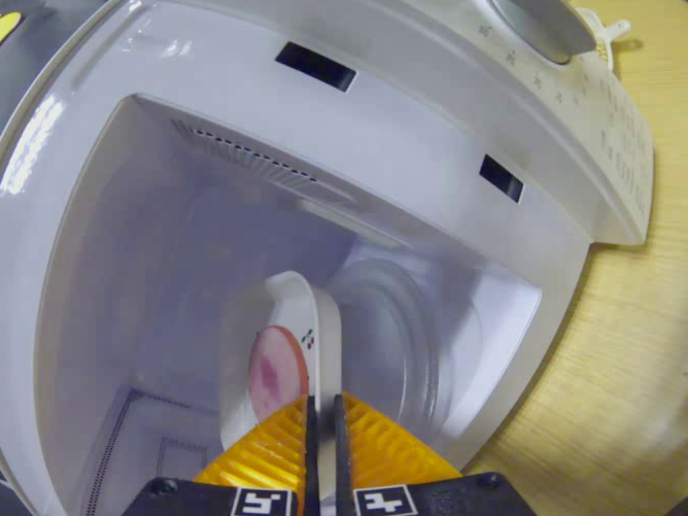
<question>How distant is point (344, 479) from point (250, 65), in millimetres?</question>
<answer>133 millimetres</answer>
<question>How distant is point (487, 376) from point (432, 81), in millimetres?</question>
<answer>134 millimetres</answer>
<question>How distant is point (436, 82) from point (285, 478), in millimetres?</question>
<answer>136 millimetres</answer>
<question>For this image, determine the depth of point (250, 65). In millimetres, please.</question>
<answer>75 millimetres</answer>
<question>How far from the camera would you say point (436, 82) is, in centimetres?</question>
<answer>8.2 centimetres</answer>
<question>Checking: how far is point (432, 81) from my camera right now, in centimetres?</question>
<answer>8.2 centimetres</answer>
